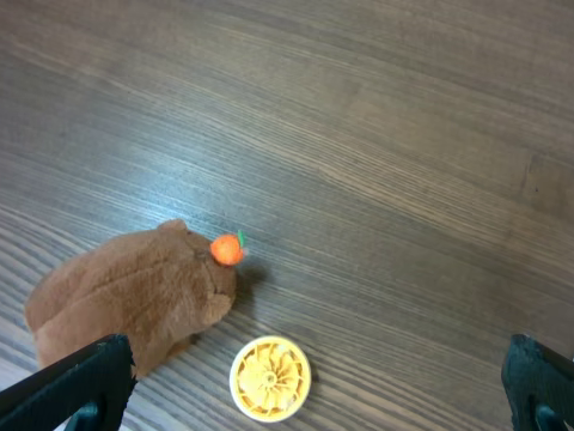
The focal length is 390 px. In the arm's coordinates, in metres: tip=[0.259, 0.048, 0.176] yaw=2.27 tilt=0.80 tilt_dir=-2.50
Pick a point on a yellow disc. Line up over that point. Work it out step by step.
Yellow disc: pixel (269, 377)
Spot straight below the gripper: (302, 353)
Offset right in the picture ≈ -0.020 m
Offset up in the picture ≈ -0.015 m
Picture right, in the arm's axes = (cos(yaw), sin(yaw)) = (cos(2.27), sin(2.27)) = (-0.644, 0.765)
Picture up, in the arm's axes = (-sin(yaw), cos(yaw)) = (-0.765, -0.644)
Move = offset right × picture right + offset up × picture up = -0.020 × (-0.644, 0.765) + (-0.015) × (-0.765, -0.644) = (0.024, -0.006) m
Goal = tip + move = (0.259, 0.048) + (0.024, -0.006) = (0.283, 0.042) m
Length of the move = √(0.024² + (-0.006)²) = 0.025 m
Lined up already (within 0.02 m)? 0.025 ≥ 0.02, so no
